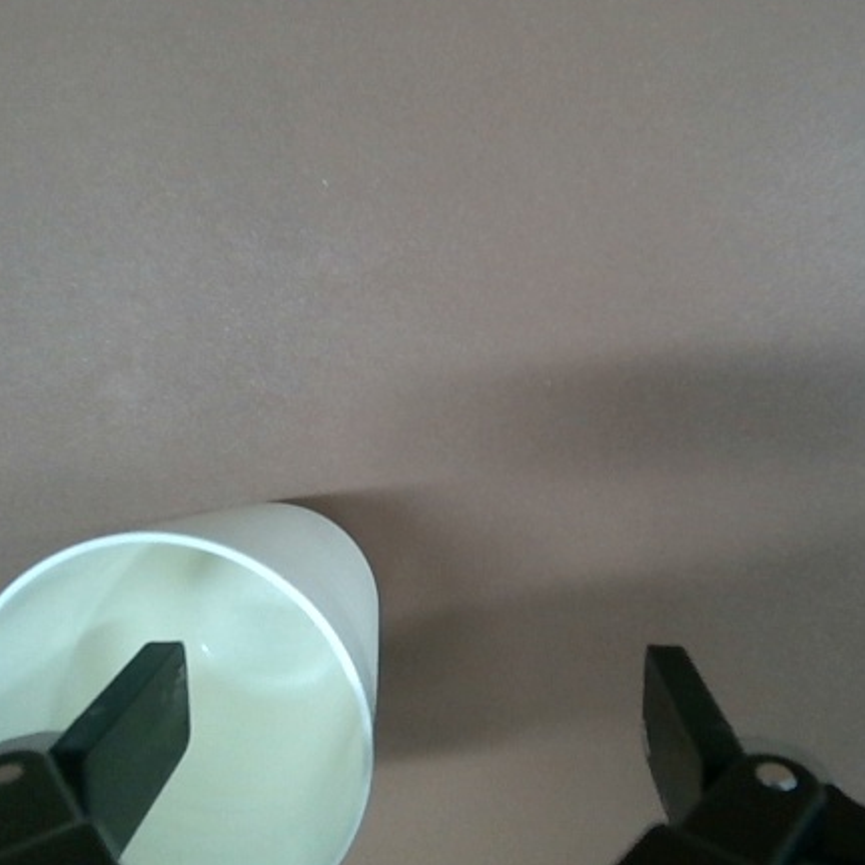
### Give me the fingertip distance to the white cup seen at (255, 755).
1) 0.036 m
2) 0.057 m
2) 0.057 m

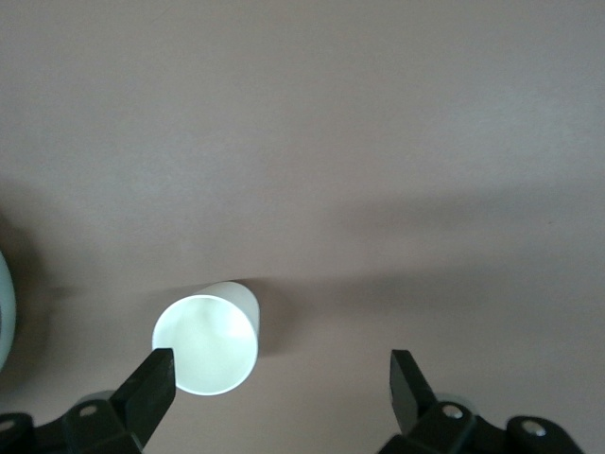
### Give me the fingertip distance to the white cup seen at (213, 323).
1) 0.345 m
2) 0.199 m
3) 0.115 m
2) 0.199 m

